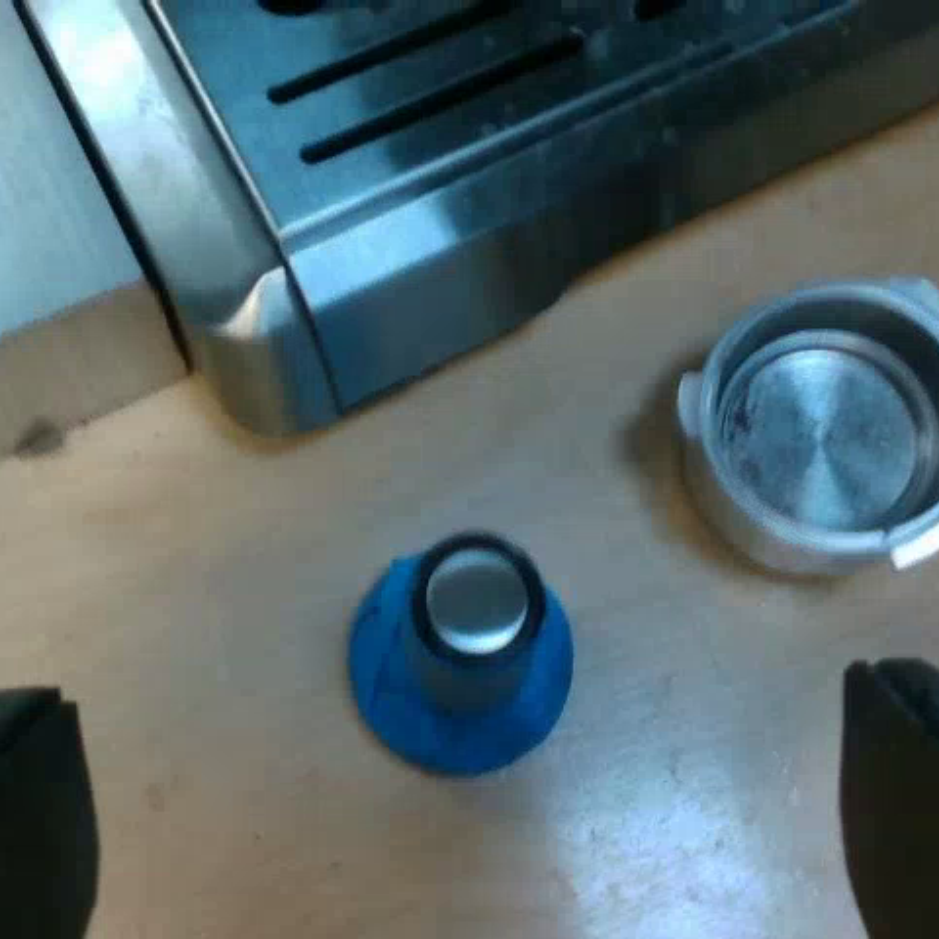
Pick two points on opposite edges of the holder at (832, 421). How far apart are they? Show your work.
Physical size ≈ 6.1 cm
Opposite edges: (849, 282), (872, 560)
Size in the image = √((872 - 849)² + (560 - 282)²) = 279 px
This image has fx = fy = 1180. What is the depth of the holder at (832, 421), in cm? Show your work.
Distance = focal length · physical size / size in the image = 1180 · 6.1 / 279 = 25.8 cm
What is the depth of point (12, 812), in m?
0.10
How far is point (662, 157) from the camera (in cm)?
25.6
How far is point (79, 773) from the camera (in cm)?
11.7
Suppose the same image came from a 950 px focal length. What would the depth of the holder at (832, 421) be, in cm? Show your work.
Distance = focal length · physical size / size in the image = 950 · 6.1 / 279 = 20.8 cm
